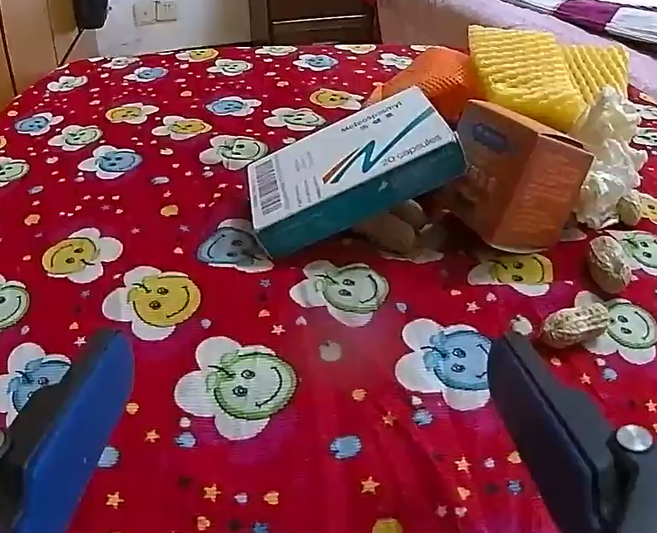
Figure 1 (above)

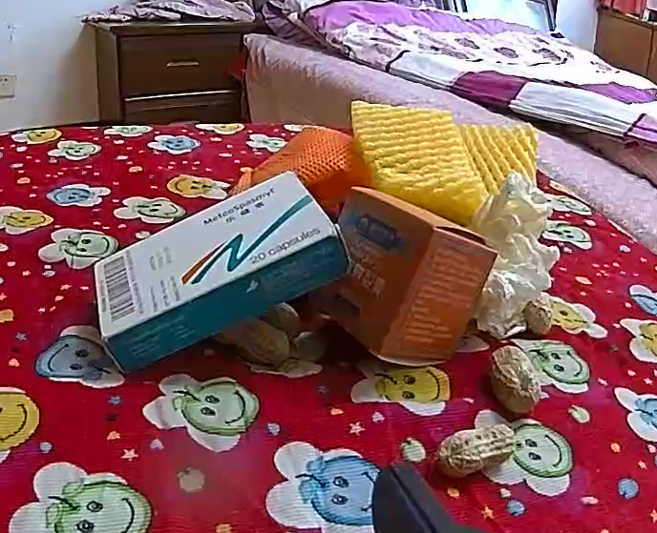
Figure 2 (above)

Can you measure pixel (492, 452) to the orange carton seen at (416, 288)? The distance is about 5.9 centimeters.
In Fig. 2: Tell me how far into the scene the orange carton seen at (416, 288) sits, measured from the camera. The orange carton seen at (416, 288) sits about 19.6 centimeters away.
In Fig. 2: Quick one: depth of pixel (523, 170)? Estimated at 29.5 centimeters.
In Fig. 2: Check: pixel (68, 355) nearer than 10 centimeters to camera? No
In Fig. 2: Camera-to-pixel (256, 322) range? I'd say 21.4 centimeters.
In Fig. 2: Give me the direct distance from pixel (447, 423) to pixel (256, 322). About 7.9 centimeters, straight-line.
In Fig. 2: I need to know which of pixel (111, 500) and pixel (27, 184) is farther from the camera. I'd go with pixel (27, 184).
